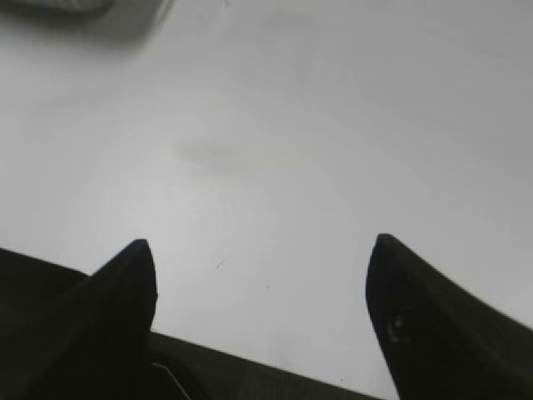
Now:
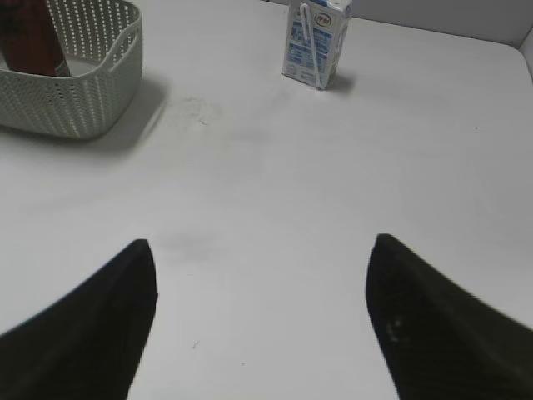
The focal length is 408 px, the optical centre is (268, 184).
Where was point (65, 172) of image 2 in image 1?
[66, 58]
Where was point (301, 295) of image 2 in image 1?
[331, 215]
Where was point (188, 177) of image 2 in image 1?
[207, 69]
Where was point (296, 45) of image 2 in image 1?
out of view
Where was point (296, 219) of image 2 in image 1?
[331, 127]
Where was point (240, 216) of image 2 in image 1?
[266, 121]
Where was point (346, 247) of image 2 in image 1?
[386, 162]
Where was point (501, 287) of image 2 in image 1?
out of view
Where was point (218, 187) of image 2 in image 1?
[242, 83]
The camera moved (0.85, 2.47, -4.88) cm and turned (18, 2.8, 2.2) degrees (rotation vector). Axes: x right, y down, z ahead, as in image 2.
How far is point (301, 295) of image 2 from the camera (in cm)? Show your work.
Match in image 1: (331, 215)
Lens distortion: small
Corrected for the turn = (331, 215) rotated by (-18, -2.8, -2.2) degrees = (318, 349)
Parallax in y = 349 − 295 = 54 px
Pixels from centre = 349 − 184 = 165 px
Depth = (focal length × move down − pixels from centre × move ahead) ÷ parallax = (408 × 2.47 − 165 × (-4.88)) ÷ 54 = (1007.76 − (-805.2)) ÷ 54 = 1812.96 ÷ 54 = 33.6 cm
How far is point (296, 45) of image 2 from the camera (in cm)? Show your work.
Match in image 1: out of view, so can't triangulate
Depth ≈ 48.3 cm
